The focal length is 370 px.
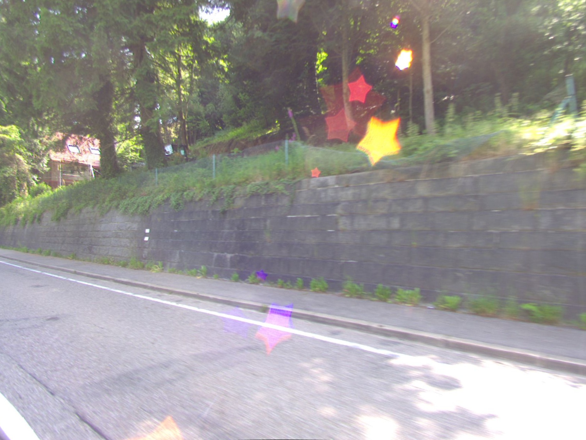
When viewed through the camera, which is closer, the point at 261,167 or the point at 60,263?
the point at 261,167

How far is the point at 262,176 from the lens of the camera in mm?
9349

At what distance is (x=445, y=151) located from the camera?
644 cm

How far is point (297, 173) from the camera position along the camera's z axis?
8.81m

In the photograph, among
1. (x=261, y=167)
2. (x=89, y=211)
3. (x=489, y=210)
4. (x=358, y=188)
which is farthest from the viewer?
(x=89, y=211)

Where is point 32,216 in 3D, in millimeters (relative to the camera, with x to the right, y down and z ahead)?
(-17052, -239, 23496)

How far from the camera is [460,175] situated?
6.20 metres

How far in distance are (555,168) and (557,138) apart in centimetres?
45

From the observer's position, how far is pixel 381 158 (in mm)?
7527

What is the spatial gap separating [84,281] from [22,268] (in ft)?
22.3

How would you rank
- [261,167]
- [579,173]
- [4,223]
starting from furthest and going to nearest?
[4,223] → [261,167] → [579,173]

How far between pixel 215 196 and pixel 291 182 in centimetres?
265

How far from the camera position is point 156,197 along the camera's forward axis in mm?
12453

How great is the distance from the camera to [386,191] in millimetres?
6969

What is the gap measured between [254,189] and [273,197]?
71 cm

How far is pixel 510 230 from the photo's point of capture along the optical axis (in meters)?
5.56

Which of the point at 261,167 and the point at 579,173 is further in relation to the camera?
the point at 261,167

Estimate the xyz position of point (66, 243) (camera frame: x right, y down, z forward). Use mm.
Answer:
(-11146, 1111, 17766)

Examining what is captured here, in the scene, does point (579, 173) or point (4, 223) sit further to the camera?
point (4, 223)

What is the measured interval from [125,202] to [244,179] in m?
7.12

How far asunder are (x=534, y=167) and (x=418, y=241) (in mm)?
2014

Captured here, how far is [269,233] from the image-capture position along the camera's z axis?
876cm

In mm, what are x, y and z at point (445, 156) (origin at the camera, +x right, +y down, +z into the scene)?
(2674, -1073, 6452)
